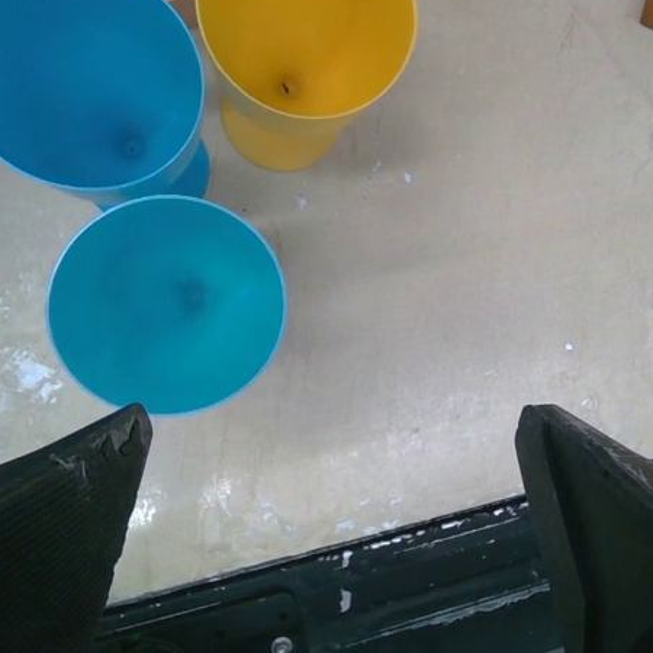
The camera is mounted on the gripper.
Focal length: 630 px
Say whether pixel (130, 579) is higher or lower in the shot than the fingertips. In the shot, pixel (130, 579) appears lower than the fingertips.
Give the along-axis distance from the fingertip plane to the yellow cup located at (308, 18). That'd be 8.9 inches.
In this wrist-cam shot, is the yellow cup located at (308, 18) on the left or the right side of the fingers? Left, no doubt.
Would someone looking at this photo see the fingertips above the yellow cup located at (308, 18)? No.
